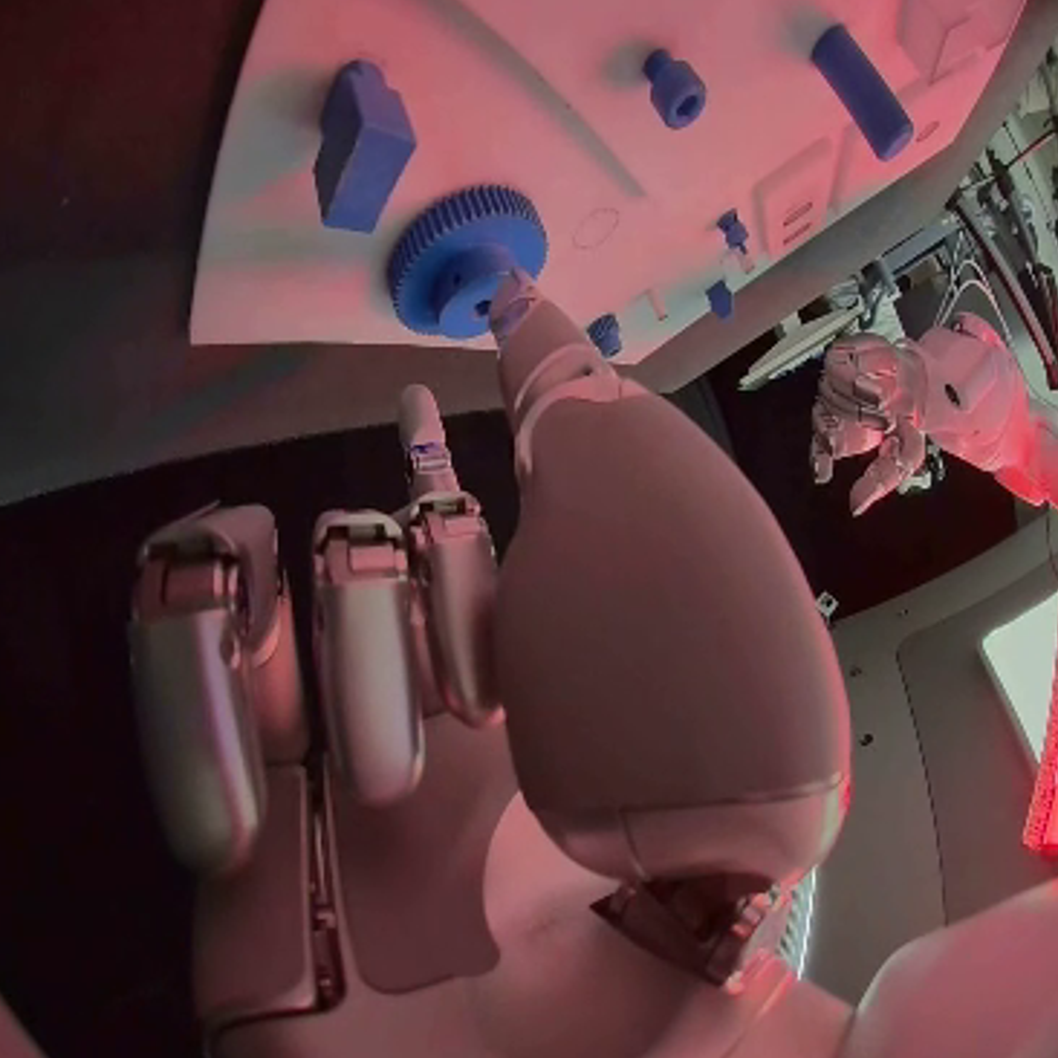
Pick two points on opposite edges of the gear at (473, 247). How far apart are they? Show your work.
Physical size: about 5.6 cm
Edges: (405, 324), (523, 193)
Size in the image = sqrt((523 - 405)^2 + (324 - 193)^2) = 176 px
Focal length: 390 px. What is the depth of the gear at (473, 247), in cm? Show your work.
Distance = focal length * physical size / size in the image = 390 * 5.6 / 176 = 12.4 cm
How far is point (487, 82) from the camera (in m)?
0.080
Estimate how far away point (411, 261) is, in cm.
11.4
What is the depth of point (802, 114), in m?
0.117
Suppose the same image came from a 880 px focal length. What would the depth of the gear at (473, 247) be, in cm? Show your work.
Distance = focal length * physical size / size in the image = 880 * 5.6 / 176 = 28.0 cm
